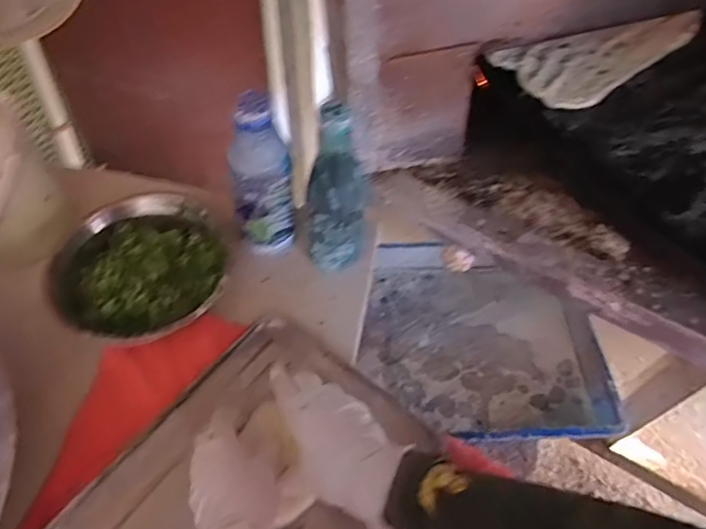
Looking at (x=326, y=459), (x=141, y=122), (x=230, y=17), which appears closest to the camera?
(x=326, y=459)

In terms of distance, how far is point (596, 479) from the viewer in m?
1.352

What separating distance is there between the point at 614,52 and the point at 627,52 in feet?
0.049

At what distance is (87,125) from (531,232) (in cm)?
124.3

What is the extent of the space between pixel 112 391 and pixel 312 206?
0.895 feet

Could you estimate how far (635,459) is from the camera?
3.906ft

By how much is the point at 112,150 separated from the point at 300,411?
122.9cm

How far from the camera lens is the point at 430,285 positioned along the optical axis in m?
1.002

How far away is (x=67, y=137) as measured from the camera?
1155 mm

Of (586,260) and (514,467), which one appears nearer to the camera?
(586,260)

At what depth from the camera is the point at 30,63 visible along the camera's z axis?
3.301 feet

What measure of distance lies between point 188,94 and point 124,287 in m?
0.900

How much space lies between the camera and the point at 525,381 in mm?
917

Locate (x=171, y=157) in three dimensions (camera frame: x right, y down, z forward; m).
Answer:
(-0.489, -0.291, 1.488)

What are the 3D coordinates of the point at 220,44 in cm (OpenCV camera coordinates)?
(-30.8, -51.4, 125.6)

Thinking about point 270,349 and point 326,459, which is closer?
point 326,459

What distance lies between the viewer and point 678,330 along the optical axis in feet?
1.874

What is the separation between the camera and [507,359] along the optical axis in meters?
0.930

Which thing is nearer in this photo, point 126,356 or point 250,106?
point 250,106

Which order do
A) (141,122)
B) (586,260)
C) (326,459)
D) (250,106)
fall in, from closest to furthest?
1. (326,459)
2. (250,106)
3. (586,260)
4. (141,122)

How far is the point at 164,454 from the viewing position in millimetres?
555

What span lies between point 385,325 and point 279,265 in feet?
1.116

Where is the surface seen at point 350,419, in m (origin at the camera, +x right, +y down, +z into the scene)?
(-0.003, 0.129, 0.506)
